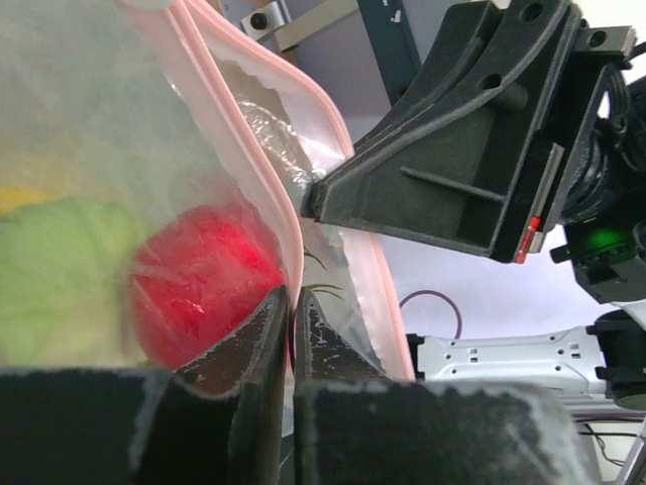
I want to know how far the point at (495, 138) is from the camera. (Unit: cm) 17.5cm
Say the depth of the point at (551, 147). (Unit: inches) 6.6in
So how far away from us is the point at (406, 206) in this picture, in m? 0.161m
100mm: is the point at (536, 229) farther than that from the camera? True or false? true
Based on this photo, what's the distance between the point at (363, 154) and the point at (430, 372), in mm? 442mm
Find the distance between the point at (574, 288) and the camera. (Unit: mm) 712mm
